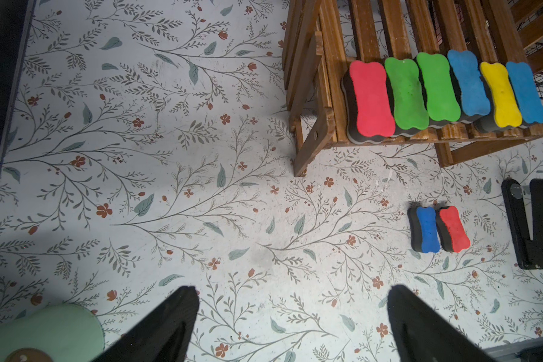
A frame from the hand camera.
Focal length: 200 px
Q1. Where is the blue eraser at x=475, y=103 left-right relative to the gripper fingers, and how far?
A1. 0.188 m to the right

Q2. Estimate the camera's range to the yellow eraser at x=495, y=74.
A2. About 0.214 m

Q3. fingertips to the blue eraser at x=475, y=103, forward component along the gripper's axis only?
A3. About 0.152 m

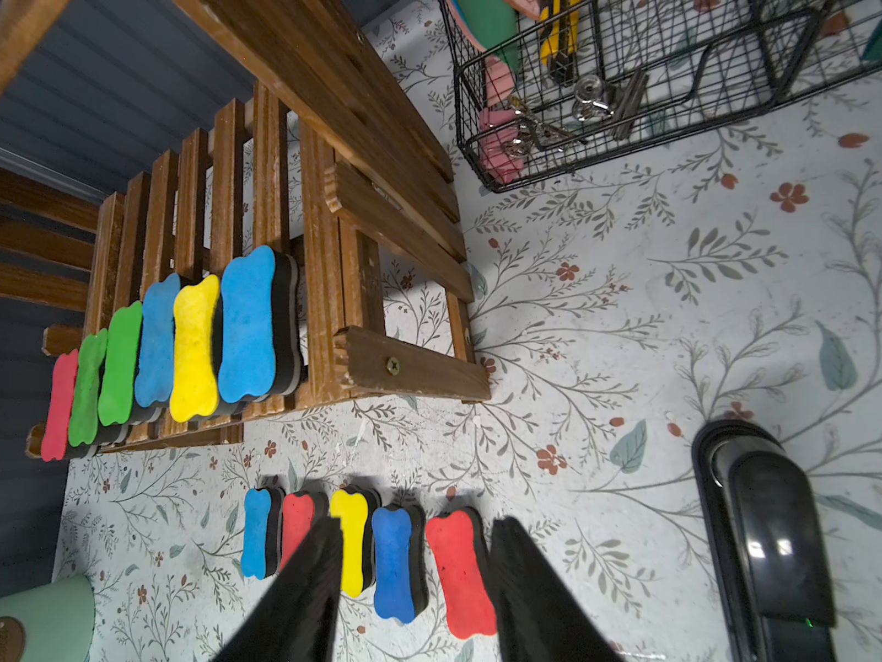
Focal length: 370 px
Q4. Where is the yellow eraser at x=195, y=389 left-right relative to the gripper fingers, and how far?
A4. 0.117 m to the left

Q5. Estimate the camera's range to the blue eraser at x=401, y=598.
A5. About 0.272 m

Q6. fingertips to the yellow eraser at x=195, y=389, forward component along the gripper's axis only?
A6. About 0.095 m

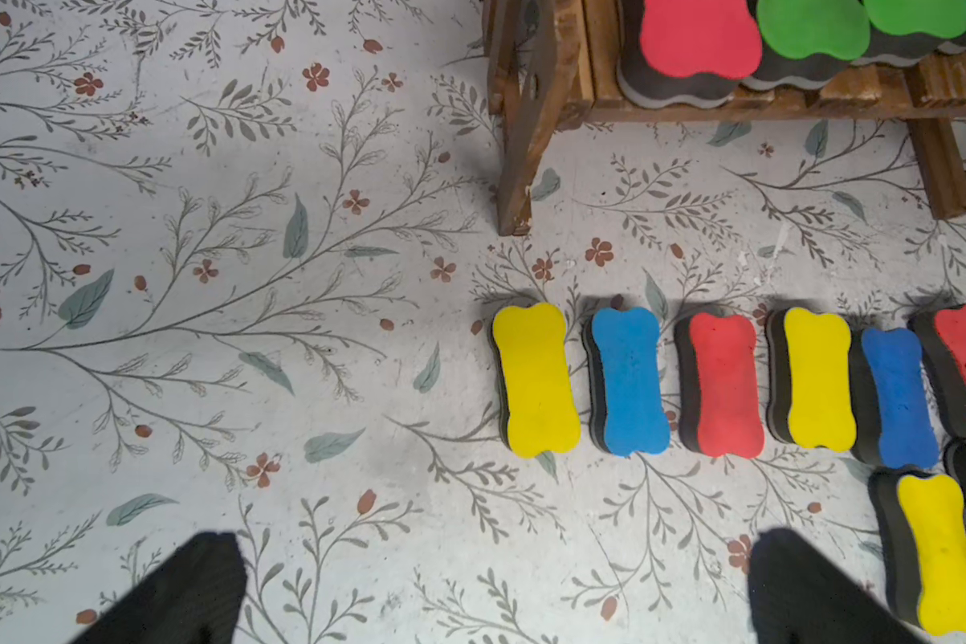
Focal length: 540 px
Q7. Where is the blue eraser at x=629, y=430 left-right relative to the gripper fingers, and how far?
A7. 0.073 m to the right

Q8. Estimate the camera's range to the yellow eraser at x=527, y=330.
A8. About 0.283 m

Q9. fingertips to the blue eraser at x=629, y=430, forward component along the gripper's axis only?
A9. About 0.147 m

